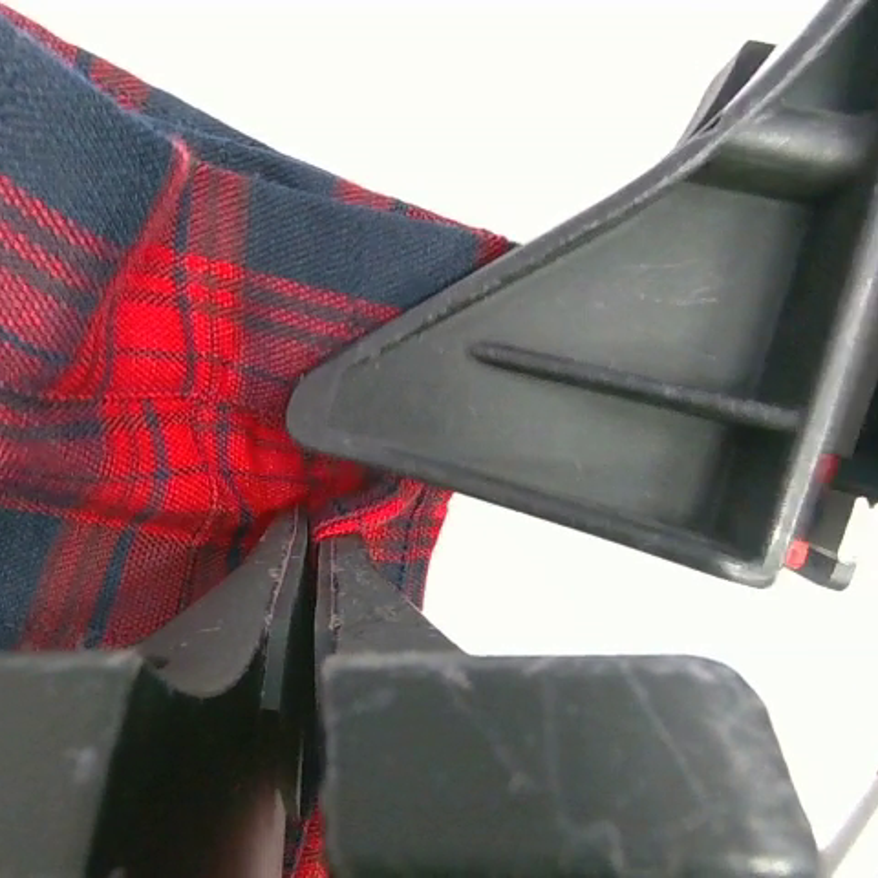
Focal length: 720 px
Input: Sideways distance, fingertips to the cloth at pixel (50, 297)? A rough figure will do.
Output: Left 39 mm
